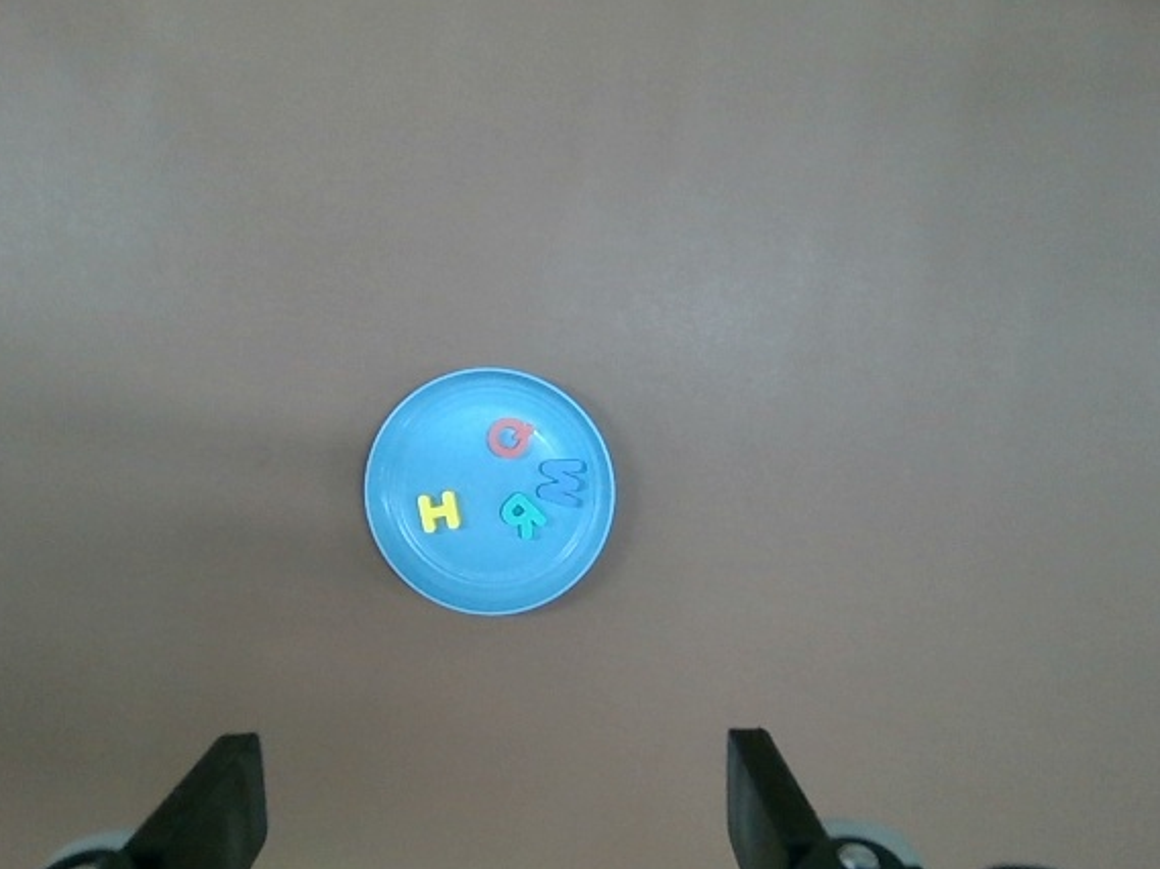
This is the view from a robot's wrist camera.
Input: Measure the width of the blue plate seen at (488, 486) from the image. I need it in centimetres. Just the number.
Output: 19.8
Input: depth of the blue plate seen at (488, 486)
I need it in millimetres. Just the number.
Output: 641
